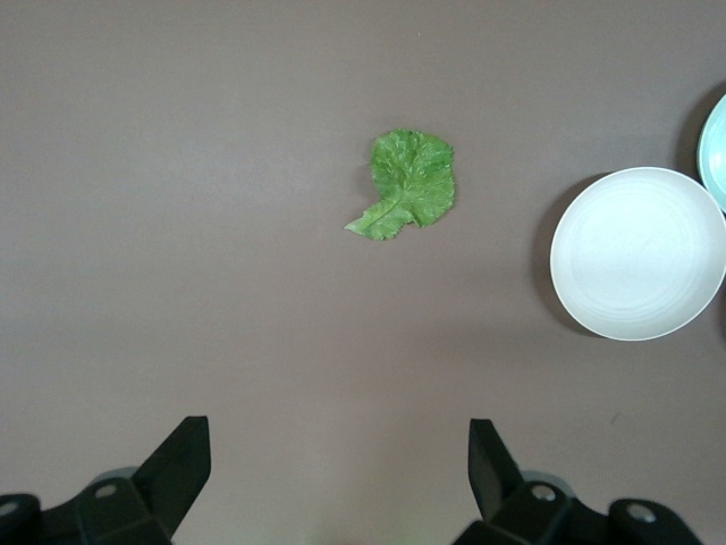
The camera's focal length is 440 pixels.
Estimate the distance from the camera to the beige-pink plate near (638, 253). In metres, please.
0.58 m
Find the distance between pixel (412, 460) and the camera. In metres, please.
0.65 m
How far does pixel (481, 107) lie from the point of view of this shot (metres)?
0.57 m
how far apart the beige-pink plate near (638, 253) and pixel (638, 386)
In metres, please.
0.19 m
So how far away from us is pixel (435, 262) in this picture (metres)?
0.60 m
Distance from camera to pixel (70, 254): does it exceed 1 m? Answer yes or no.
no
